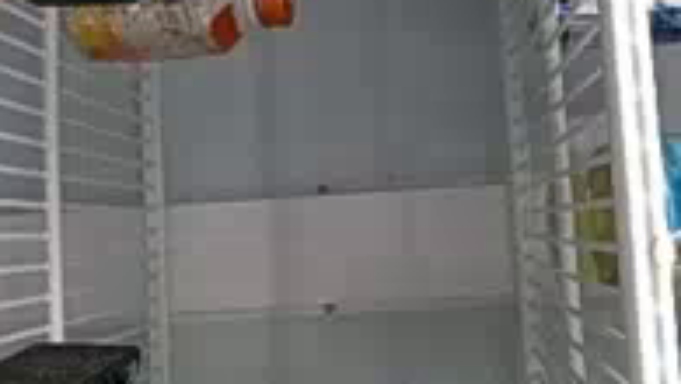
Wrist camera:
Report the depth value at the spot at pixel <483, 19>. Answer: 58.8 centimeters.
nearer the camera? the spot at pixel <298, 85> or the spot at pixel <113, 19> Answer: The spot at pixel <113, 19>.
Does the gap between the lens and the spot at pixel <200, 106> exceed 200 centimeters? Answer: No.
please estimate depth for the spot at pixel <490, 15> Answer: 58.7 centimeters.
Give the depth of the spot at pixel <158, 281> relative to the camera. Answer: 60.1 centimeters.
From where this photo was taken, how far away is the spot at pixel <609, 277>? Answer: 30.4 centimeters.
